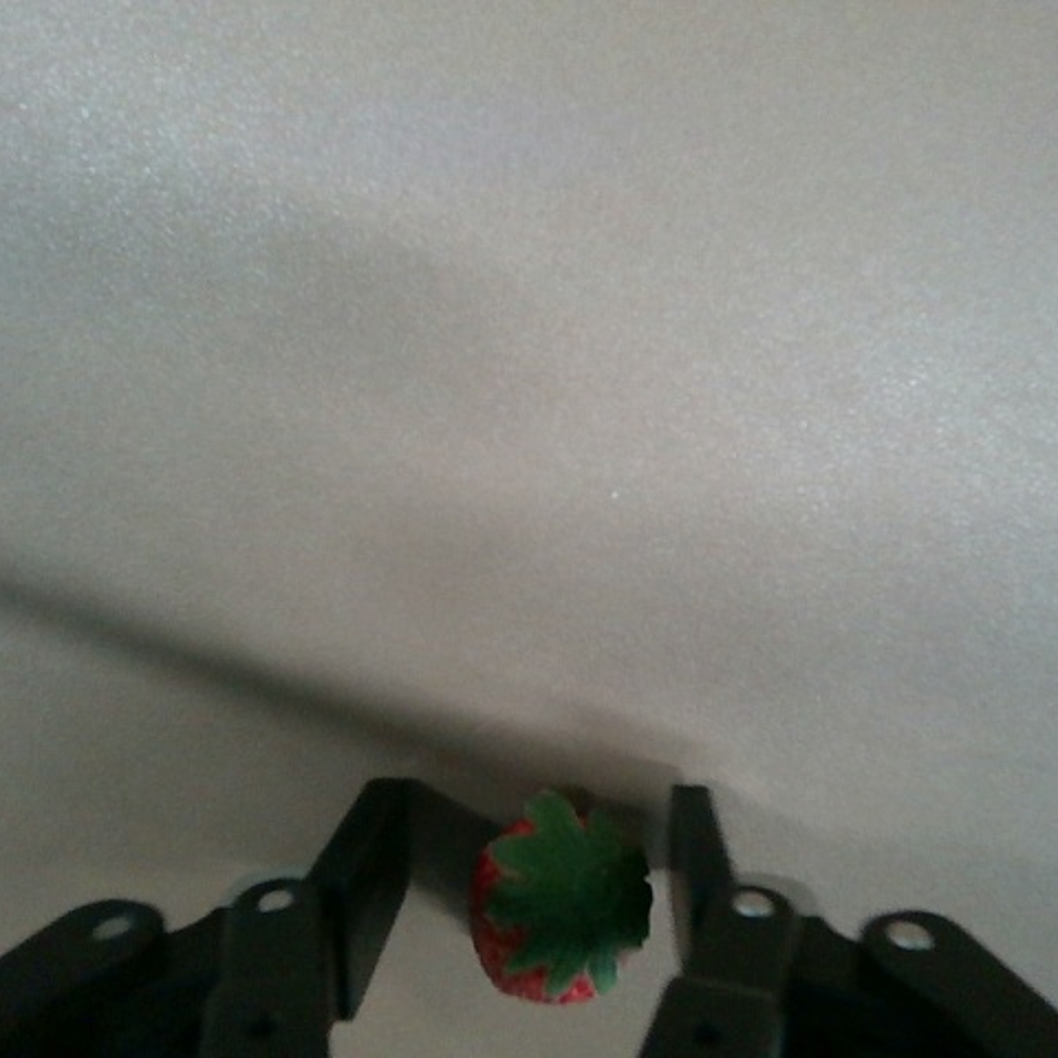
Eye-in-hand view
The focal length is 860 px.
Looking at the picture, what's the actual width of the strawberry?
Approximately 1.2 in.
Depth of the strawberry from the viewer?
Approximately 5.3 in.
